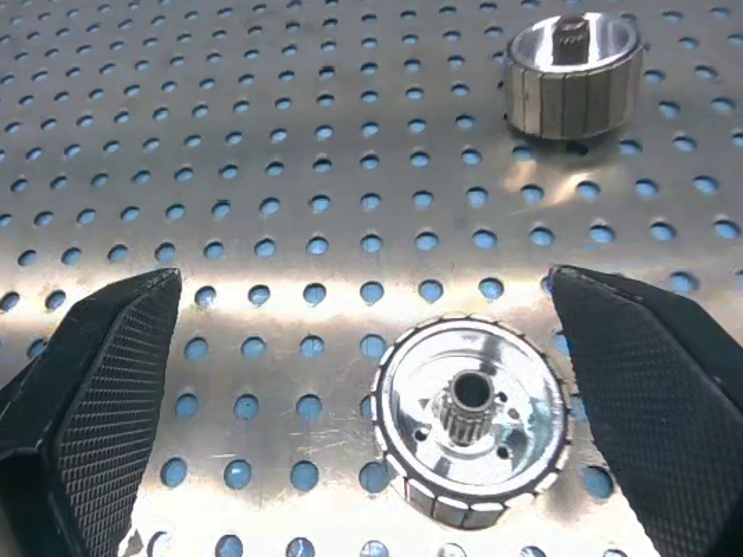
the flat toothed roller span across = 4cm.
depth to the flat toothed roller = 10cm.
